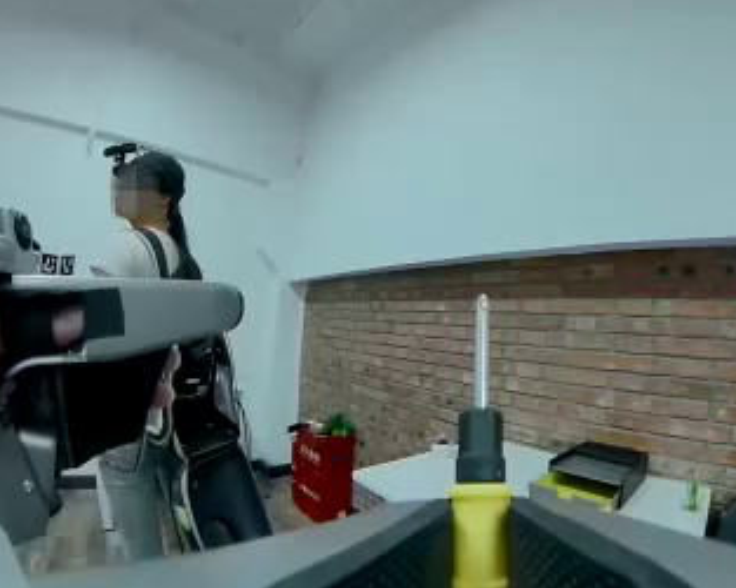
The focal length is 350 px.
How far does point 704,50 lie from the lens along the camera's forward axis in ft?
2.030

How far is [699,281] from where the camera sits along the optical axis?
68.7cm

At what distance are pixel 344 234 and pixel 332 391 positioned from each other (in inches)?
36.81

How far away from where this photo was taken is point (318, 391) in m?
2.317

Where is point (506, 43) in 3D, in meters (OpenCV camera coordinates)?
(0.505, -1.068, 1.258)

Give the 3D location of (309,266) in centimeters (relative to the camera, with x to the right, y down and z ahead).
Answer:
(-37.3, -17.1, 233.5)

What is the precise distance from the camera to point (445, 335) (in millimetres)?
1467

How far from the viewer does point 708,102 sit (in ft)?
2.002

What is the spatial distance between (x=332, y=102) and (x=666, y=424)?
2767 mm

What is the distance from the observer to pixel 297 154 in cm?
277.8

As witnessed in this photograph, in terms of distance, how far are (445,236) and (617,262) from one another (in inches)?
25.67

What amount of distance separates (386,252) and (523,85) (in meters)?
0.910

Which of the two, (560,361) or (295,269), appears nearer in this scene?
(560,361)

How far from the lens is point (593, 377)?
35.75 inches

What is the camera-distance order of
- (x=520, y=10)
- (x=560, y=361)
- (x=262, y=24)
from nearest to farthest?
1. (x=560, y=361)
2. (x=520, y=10)
3. (x=262, y=24)

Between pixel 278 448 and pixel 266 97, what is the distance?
8.446ft

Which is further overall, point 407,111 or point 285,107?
point 285,107

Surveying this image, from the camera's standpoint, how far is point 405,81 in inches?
71.19

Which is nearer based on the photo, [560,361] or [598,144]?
[598,144]

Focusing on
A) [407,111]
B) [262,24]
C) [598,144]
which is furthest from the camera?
[262,24]

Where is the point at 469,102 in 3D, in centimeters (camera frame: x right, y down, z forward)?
(38.3, -82.0, 137.8)

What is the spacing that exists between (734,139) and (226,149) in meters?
2.789

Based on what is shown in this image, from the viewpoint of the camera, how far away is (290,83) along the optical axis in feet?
9.009
